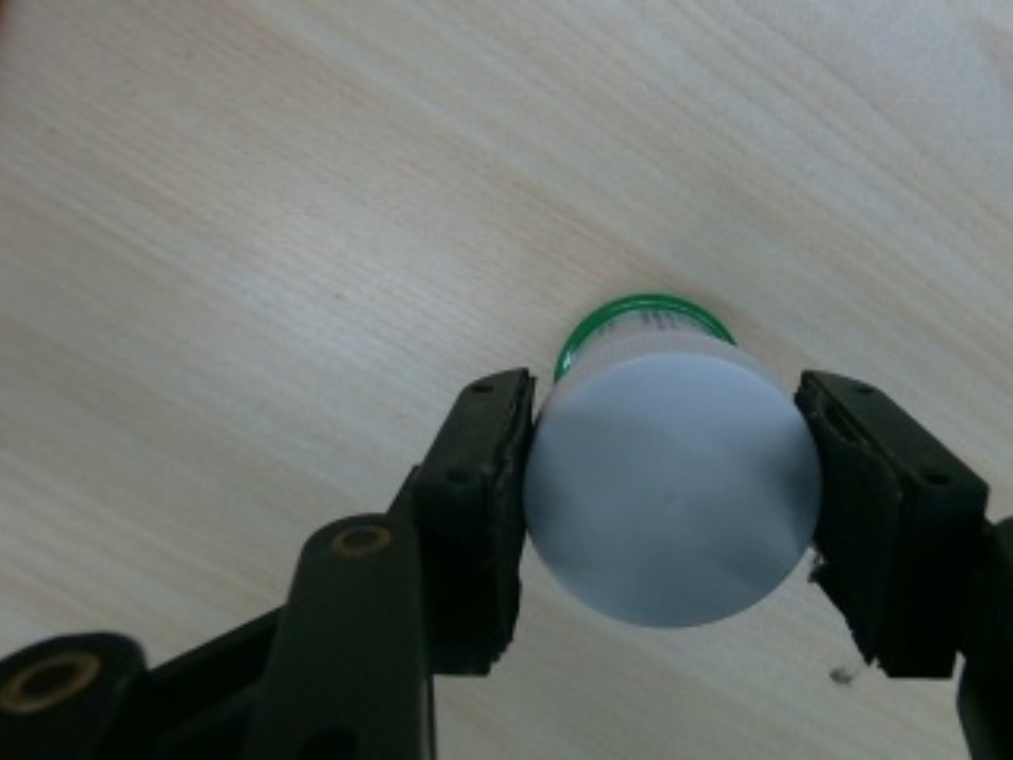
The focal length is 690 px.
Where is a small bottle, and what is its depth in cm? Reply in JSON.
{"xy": [672, 470], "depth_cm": 8.2}
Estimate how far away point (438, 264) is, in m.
0.141
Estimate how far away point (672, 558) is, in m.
0.085
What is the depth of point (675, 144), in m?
0.135
